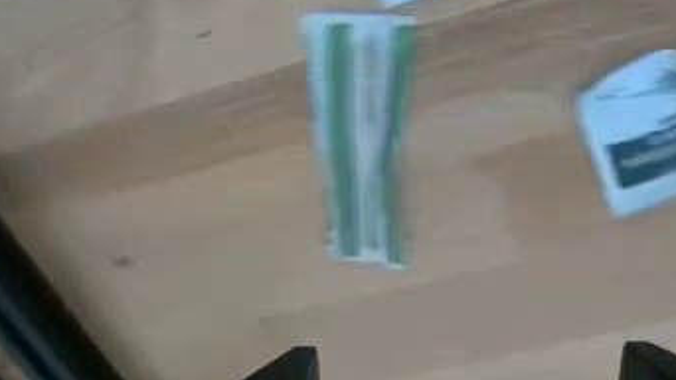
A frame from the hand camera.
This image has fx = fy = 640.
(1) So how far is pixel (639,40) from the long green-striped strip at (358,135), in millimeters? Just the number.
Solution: 93
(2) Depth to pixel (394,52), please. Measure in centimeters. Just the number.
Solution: 20.4
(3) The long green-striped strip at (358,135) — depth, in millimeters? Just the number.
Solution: 219
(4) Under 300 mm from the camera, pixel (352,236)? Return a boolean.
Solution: True
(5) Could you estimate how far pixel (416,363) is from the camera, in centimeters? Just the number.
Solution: 26.6
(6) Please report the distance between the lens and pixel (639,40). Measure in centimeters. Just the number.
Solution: 19.0
